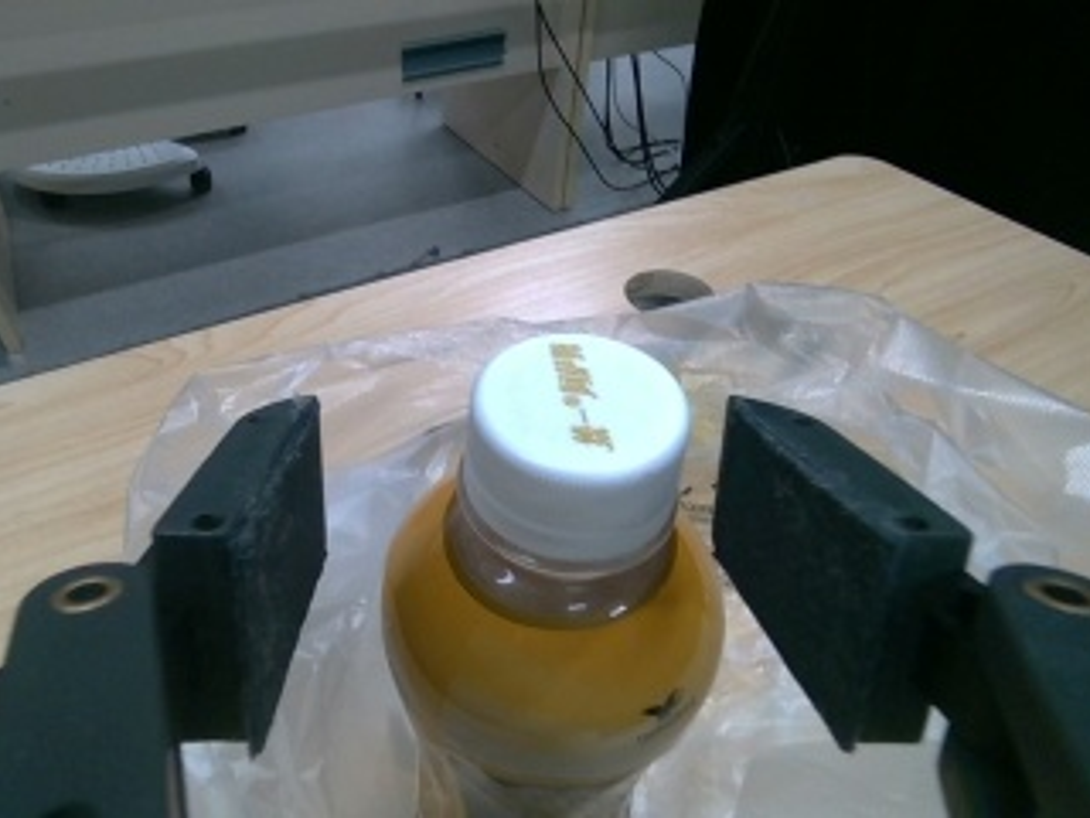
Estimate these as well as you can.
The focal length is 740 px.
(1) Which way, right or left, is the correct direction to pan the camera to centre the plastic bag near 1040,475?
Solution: Right
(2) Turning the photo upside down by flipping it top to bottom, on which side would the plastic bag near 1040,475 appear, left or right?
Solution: Right
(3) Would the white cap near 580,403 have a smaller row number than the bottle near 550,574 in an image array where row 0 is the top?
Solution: Yes
